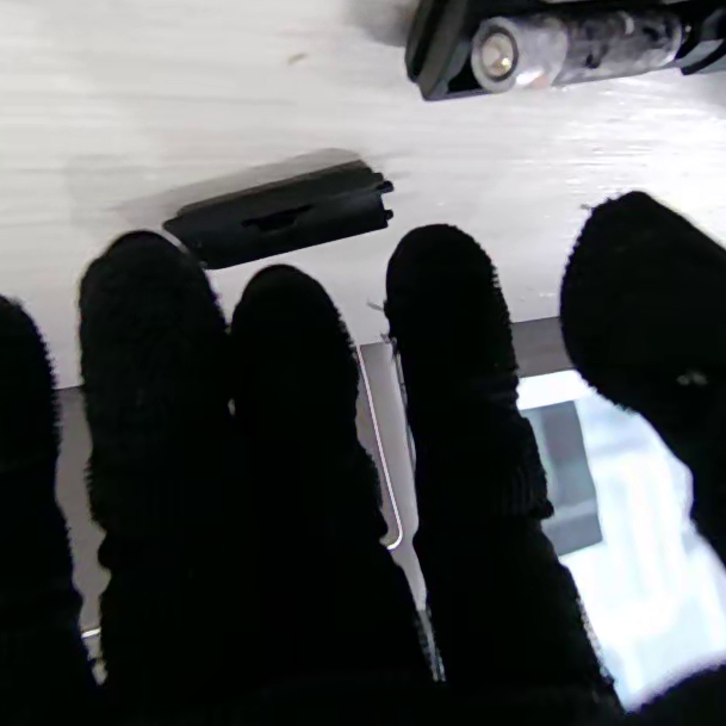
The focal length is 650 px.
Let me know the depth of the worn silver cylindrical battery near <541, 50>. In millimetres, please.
About 99 millimetres.
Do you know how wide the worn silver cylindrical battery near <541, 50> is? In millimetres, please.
About 10 millimetres.
